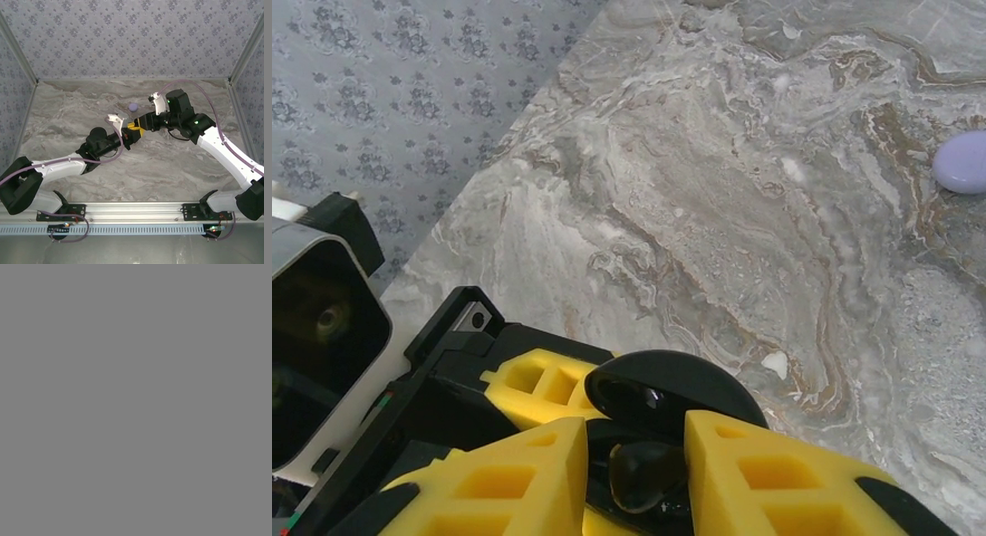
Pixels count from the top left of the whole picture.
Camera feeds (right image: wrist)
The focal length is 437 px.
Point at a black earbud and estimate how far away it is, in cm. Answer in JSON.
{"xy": [646, 474], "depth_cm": 9.0}
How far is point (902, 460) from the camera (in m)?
0.276
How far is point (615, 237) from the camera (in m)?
0.471
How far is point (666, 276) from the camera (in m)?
0.419
